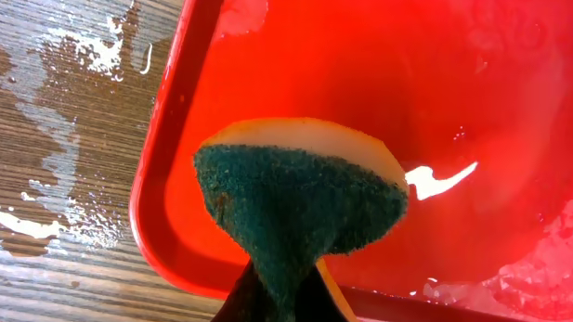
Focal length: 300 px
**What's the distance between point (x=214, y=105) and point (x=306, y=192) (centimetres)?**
9.2 centimetres

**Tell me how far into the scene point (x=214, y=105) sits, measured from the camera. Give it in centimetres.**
14.9 centimetres

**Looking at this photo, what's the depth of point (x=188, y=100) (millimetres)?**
144 millimetres

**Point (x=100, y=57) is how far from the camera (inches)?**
5.3 inches

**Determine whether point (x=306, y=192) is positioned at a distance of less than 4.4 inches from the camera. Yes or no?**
yes

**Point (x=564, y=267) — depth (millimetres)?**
229 millimetres

